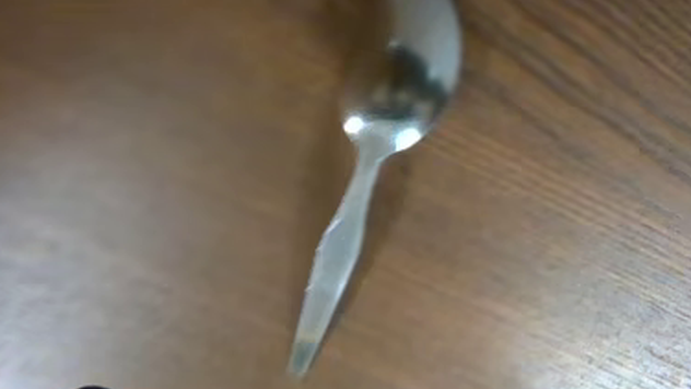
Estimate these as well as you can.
(1) Relative to the camera, is point 129,353 nearer than point 533,168? Reply YES or NO.
Solution: NO
(2) what depth is point 446,308 at
(in mm)
Solution: 188
(3) Tell me if point 454,231 is nearer to the camera than 100 millimetres. Reply YES or NO.
Solution: NO
(4) Now find how far point 446,308 is from point 516,246. (in mm)
Solution: 32
(5) Point 441,236 is less than 400 millimetres from camera, true? Reply YES or NO.
Solution: YES
(6) From where the camera is, is point 516,246 the more distant one compared to point 249,343? Reply YES or NO.
Solution: NO
(7) Find the distance between point 129,353 and point 454,231. (in mm)
Solution: 127
